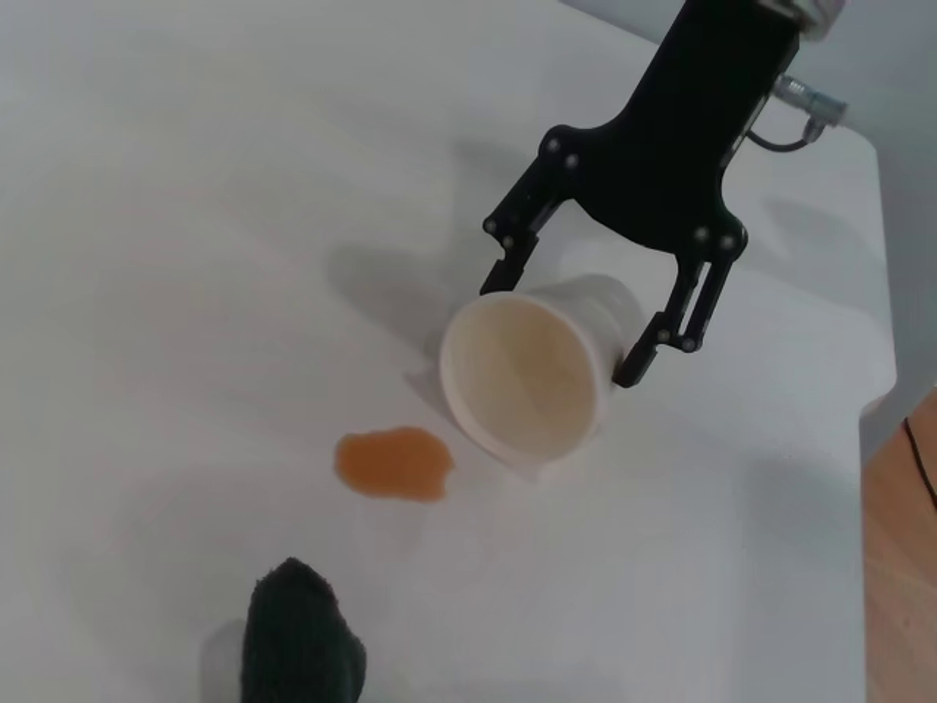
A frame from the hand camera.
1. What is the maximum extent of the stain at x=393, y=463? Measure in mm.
47 mm
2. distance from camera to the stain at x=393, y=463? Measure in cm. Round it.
35 cm
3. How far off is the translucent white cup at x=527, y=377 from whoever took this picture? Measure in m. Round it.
0.38 m
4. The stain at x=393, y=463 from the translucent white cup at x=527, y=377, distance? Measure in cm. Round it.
7 cm
